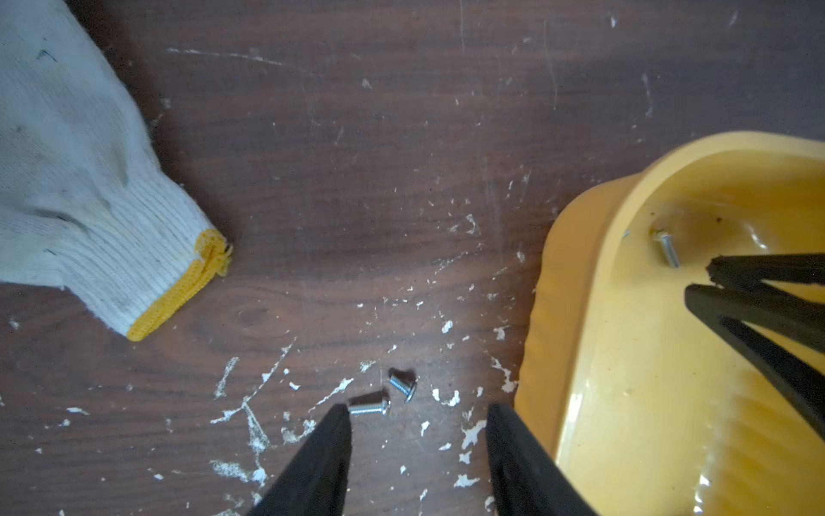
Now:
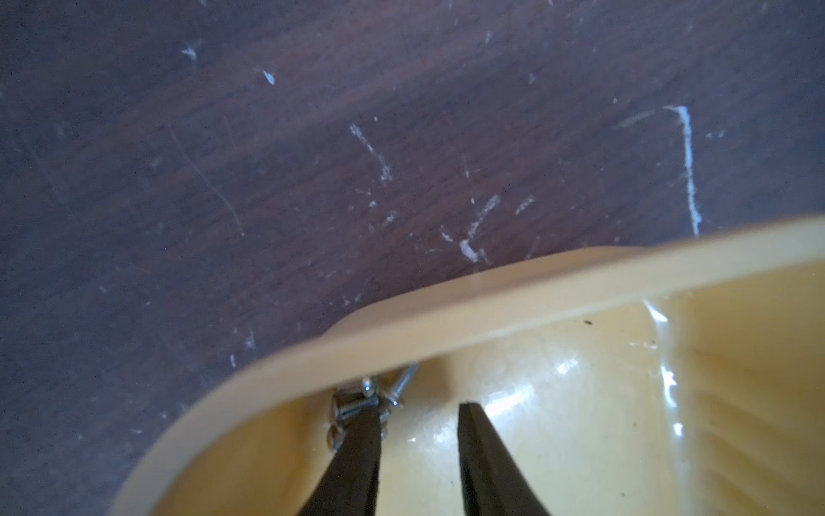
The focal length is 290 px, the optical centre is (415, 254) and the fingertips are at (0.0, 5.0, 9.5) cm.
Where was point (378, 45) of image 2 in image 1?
[679, 34]
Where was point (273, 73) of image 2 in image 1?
[616, 21]
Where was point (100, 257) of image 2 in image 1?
[465, 81]
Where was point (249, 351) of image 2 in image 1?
[523, 184]
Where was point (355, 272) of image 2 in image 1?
[606, 164]
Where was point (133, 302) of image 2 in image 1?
[470, 118]
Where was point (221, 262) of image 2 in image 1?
[534, 119]
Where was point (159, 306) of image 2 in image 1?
[483, 129]
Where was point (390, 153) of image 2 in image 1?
[657, 101]
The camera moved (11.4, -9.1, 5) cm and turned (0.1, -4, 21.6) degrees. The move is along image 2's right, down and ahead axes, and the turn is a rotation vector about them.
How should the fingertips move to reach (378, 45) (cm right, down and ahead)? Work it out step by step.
Match in image 1: (679, 34)
Lens distortion: small
Corrected for the turn = (679, 34) rotated by (-0.1, 4, -21.6) degrees = (609, -68)
Parallax in x = 609 − 378 = 231 px
Pixels from centre = 609 − 415 = 194 px
Depth = (focal length × move right − pixels from centre × move ahead) ÷ parallax = (290 × 11.4 − 194 × 5) ÷ 231 = (3306 − 970) ÷ 231 = 2336 ÷ 231 = 10.1 cm
Right of the camera ≈ -1.3 cm
Down from the camera ≈ -6.8 cm
From the fingertips = (right, down, depth) − fingertips = (-1.3, -6.8, 10.1) − (0.0, 5.0, 9.5) = (-1.3, -11.8, 0.6) cm
If I closed now, would that point be between the fingertips? no
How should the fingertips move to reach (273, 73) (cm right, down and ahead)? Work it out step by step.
Match in image 1: (616, 21)
Lens distortion: small
Corrected for the turn = (616, 21) rotated by (-0.1, 4, -21.6) degrees = (540, -51)
Parallax in x = 540 − 273 = 267 px
Pixels from centre = 540 − 415 = 125 px
Depth = (focal length × move right − pixels from centre × move ahead) ÷ parallax = (290 × 11.4 − 125 × 5) ÷ 267 = (3306 − 625) ÷ 267 = 2681 ÷ 267 = 10.0 cm
Right of the camera ≈ -4.9 cm
Down from the camera ≈ -5.9 cm
From the fingertips = (right, down, depth) − fingertips = (-4.9, -5.9, 10.0) − (0.0, 5.0, 9.5) = (-4.9, -10.9, 0.5) cm
If I closed now, would that point be between the fingertips? no
